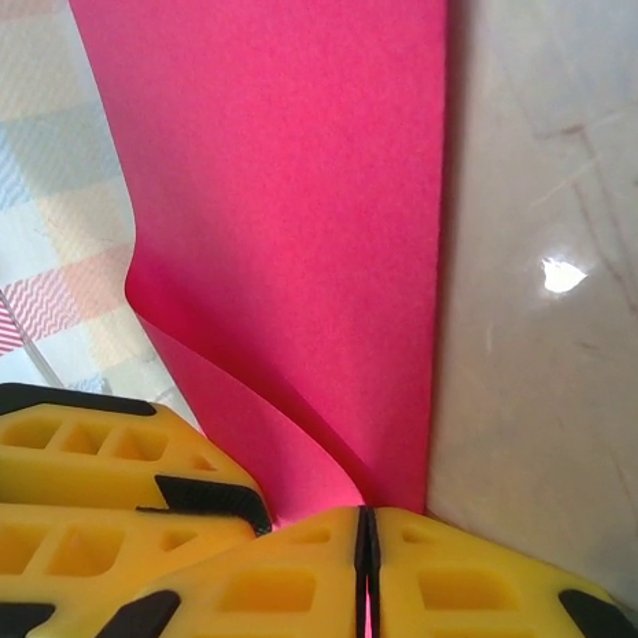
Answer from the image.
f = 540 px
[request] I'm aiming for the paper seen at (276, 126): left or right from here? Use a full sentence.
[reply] With respect to the fingers, the paper seen at (276, 126) is located on the left.
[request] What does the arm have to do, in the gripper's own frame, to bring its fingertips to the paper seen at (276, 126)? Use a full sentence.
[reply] It's 12 mm to the left, 65 mm up and 6 mm forward.
